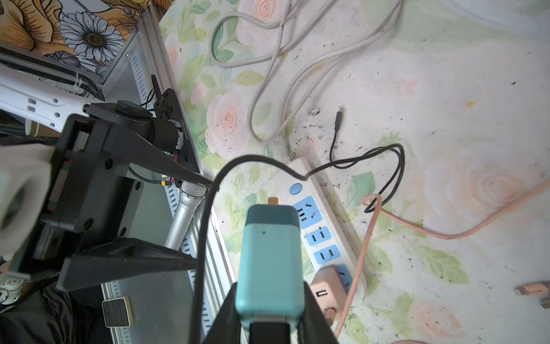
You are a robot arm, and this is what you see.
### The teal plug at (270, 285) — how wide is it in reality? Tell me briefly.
About 25 millimeters.

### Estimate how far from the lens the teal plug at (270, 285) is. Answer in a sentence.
It's about 72 millimeters away.

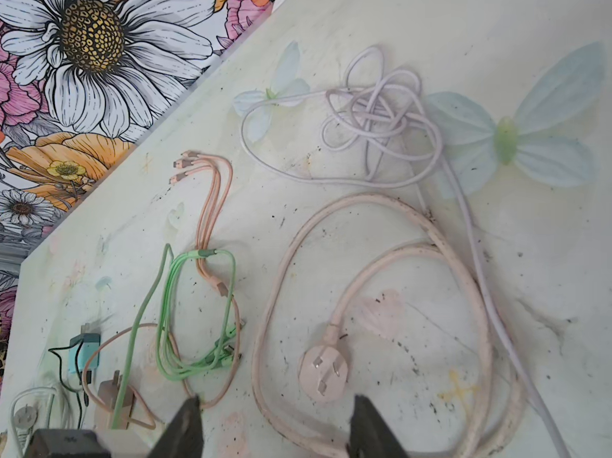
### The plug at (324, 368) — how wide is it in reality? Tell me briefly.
About 33 millimeters.

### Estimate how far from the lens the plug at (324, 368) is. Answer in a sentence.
It's about 247 millimeters away.

